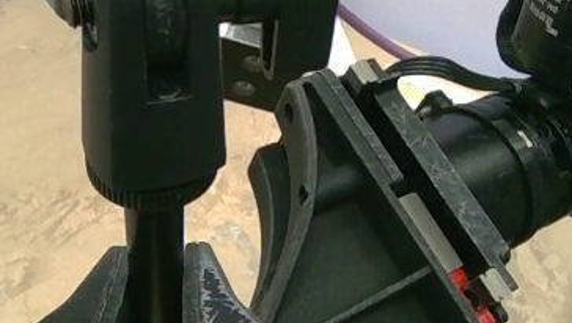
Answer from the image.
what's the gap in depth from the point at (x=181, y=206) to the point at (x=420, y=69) 0.159 m
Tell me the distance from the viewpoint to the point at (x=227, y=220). 0.481 m
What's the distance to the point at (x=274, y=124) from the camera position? 0.577 m
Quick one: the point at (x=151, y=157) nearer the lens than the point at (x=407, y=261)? Yes
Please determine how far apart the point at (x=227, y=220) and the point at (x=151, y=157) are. 0.393 m
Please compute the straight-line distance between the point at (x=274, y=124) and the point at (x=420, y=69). 0.320 m
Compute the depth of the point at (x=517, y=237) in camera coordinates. 0.257 m
